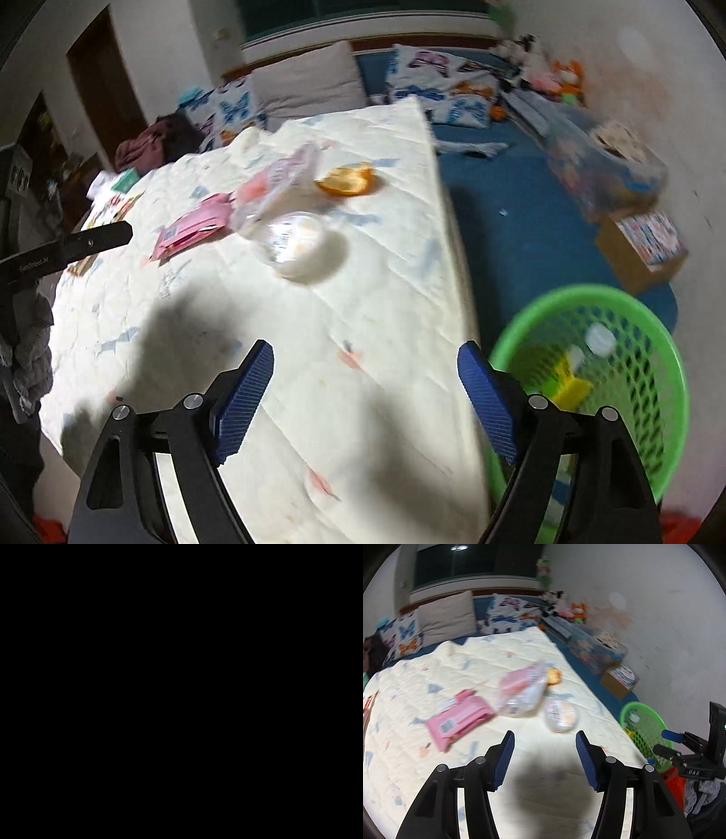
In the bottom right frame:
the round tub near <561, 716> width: 2.4 inches
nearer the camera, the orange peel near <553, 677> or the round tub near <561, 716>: the round tub
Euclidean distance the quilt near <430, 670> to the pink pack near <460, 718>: 9.0 inches
